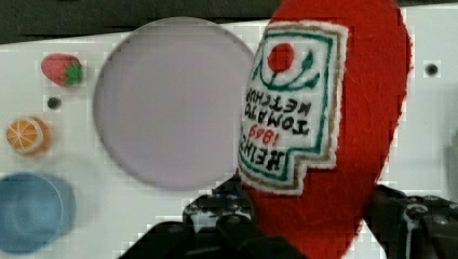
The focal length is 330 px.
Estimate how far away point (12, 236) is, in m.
0.464
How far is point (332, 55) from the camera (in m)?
0.132
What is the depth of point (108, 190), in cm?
48.9
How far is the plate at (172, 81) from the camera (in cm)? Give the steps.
Physical size ≈ 23.6 cm
Edges: (156, 185), (183, 18)
Size in pixels = √((183 - 156)² + (185 - 18)²) = 169 px
Depth = focal length × physical size / size in pixels = 330 × 23.6 / 169 = 46.1 cm
